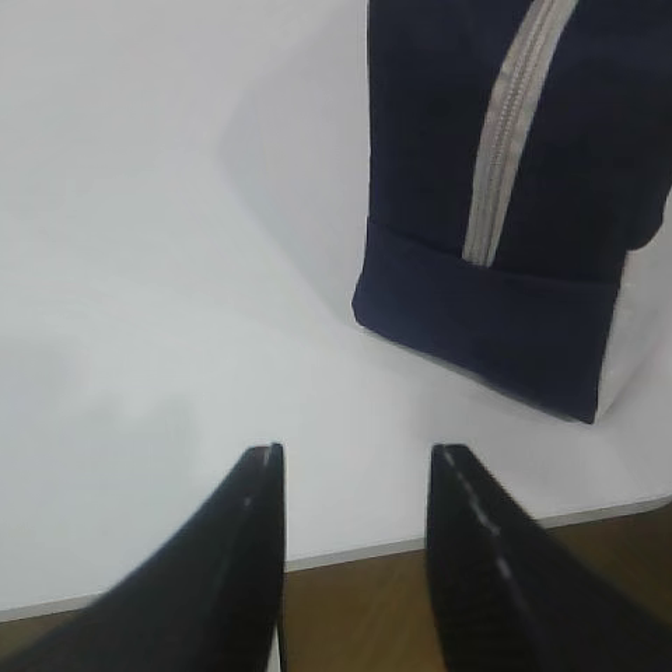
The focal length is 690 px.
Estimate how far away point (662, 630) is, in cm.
6.8
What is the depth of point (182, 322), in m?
0.389
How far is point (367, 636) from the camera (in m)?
0.957
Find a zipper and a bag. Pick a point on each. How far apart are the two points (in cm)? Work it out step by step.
Zipper: pixel (517, 91), depth ~ 21.7 cm
Bag: pixel (566, 143), depth ~ 22.2 cm
Difference across the image ~ 2.3 cm
Depth difference = 22.2 - 21.7 = 0.5 cm
Distance = sqrt(difference across the image**2 + depth difference**2) = sqrt(2.3**2 + 0.5**2) = 2.4 cm
